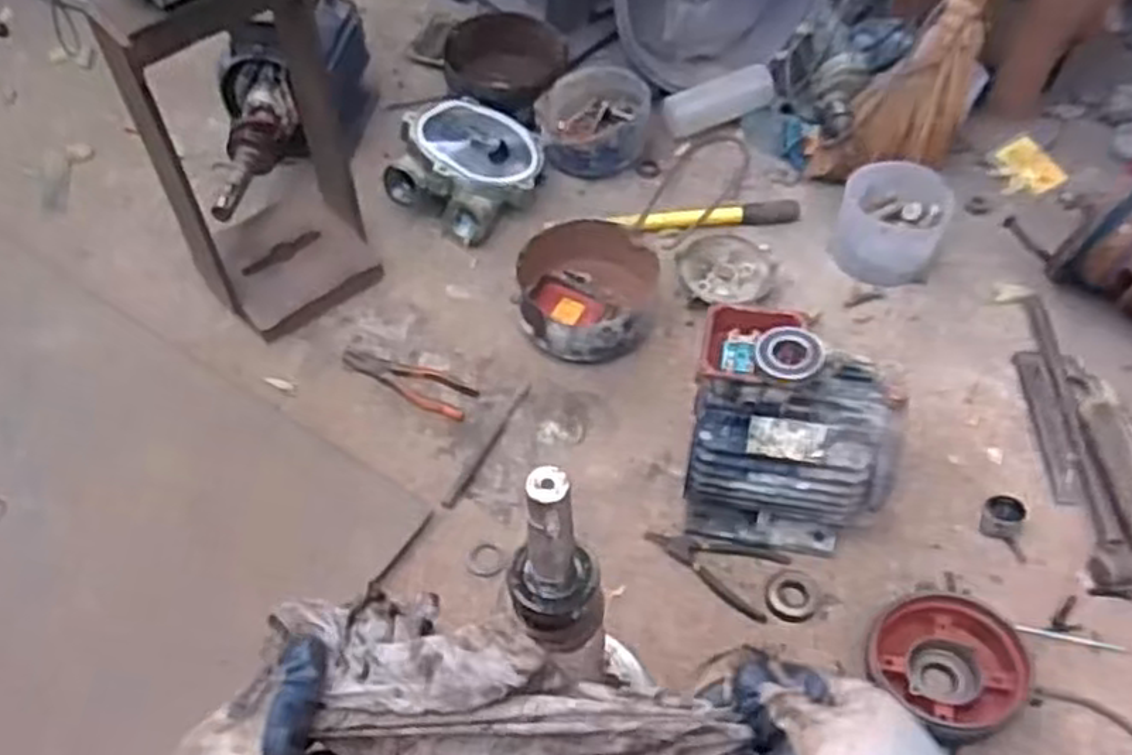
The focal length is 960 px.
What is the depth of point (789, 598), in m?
1.076
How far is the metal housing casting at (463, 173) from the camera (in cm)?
140.1
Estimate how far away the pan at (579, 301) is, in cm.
128.6
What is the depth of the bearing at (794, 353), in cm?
96.6
